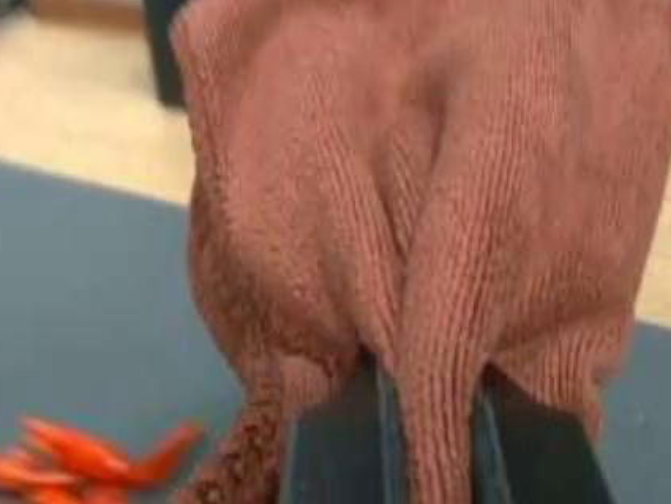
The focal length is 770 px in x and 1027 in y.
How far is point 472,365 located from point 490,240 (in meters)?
0.017

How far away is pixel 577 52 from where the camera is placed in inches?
5.93

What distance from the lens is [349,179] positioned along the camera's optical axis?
0.140 metres

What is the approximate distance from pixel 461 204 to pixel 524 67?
0.090ft

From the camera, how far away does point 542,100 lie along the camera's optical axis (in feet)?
0.458

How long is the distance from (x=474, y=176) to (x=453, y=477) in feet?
0.133

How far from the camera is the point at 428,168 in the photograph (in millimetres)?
141

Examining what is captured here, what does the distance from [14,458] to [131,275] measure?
0.116m

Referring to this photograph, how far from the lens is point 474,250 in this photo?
12.6cm

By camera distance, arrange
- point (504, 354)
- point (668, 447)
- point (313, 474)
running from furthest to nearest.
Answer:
point (668, 447), point (504, 354), point (313, 474)

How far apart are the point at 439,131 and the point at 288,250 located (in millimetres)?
33

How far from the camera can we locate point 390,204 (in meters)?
0.138

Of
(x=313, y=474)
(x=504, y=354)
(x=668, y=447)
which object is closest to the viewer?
(x=313, y=474)

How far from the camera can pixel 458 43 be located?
0.154m

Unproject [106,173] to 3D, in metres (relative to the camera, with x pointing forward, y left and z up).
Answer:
(0.503, 0.146, 0.037)

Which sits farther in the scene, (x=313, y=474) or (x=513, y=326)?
(x=513, y=326)

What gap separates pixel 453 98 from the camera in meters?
0.145

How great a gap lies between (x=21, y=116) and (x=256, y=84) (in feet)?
1.535

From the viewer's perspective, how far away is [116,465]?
0.299m

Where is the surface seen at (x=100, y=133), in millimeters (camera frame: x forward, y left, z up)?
(547, 162, 60)

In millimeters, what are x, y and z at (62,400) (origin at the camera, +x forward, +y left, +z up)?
(338, 120, -50)
